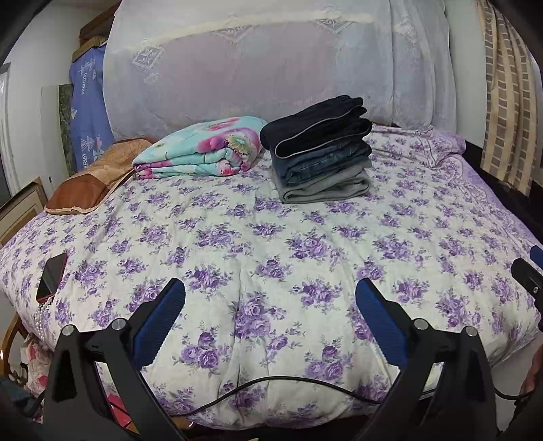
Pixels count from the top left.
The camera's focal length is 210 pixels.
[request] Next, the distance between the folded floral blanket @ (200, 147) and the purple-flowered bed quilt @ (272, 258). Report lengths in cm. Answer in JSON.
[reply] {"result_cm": 43.5}
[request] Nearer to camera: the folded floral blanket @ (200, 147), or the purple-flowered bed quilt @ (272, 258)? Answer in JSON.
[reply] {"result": "purple-flowered bed quilt"}
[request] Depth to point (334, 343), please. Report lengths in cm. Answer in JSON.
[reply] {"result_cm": 19.5}
